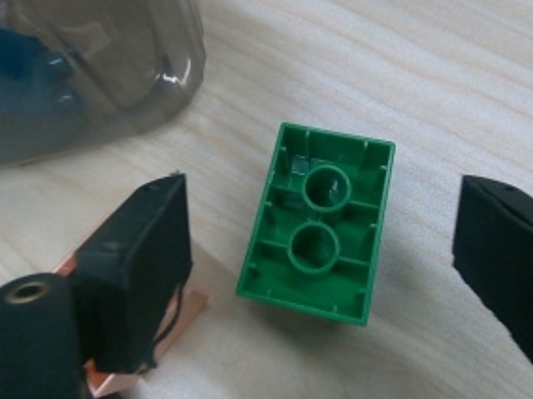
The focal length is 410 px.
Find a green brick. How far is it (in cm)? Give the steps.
Location: (309, 268)
Endpoints: (301, 309), (334, 132)
Span in the image = √((334 - 301)² + (309 - 132)²) = 180 px
Physical span ≈ 4.8 cm
Distance = focal length × physical span / span in the image = 410 × 4.8 / 180 = 10.9 cm
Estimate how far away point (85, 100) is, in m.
0.146
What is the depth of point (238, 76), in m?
0.151
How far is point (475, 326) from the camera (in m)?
0.116
